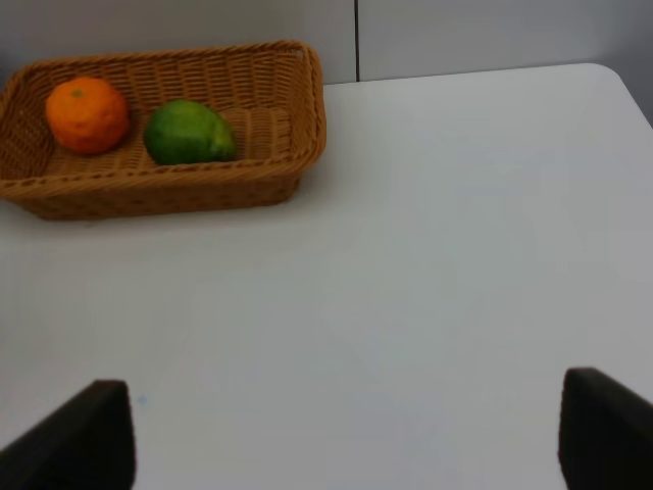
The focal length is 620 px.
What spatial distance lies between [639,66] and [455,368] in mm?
480

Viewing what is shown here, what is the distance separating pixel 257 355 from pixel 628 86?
22.04 inches

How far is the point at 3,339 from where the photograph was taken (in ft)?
1.56

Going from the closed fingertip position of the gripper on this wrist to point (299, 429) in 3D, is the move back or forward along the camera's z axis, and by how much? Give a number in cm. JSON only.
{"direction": "forward", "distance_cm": 29.4}

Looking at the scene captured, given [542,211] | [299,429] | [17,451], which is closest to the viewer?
[17,451]

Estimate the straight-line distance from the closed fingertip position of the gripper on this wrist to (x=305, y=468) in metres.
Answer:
0.30

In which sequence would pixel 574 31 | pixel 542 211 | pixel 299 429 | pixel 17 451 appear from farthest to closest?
pixel 574 31 → pixel 542 211 → pixel 299 429 → pixel 17 451

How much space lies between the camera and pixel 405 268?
50.9 cm

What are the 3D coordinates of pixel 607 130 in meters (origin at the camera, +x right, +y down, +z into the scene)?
(0.277, -0.115, 0.624)

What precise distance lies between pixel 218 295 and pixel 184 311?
30 mm

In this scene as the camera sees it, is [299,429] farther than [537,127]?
No

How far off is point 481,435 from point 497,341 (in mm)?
77

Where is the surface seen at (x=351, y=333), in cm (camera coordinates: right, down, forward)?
(1.7, 6.5, 46.6)

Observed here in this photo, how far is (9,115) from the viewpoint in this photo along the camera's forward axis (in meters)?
0.58

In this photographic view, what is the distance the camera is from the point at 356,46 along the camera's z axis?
2.216 ft

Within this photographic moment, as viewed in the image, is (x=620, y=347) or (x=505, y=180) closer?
(x=620, y=347)

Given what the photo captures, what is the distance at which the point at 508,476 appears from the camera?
38.7cm

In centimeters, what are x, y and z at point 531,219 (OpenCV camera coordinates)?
(17.5, -2.3, 54.1)

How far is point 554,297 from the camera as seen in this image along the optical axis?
0.48 metres

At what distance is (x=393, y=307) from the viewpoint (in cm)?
48.1

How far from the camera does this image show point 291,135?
0.64 m

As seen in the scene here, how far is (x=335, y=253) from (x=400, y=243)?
57 millimetres

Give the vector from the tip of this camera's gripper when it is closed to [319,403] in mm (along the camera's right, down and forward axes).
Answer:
(-9, 78, 307)

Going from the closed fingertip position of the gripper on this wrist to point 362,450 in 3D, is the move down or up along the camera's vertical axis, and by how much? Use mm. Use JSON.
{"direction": "down", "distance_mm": 102}

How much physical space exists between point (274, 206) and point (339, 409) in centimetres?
21.4

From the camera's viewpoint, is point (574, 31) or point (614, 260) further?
point (574, 31)

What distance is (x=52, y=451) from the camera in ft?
0.30
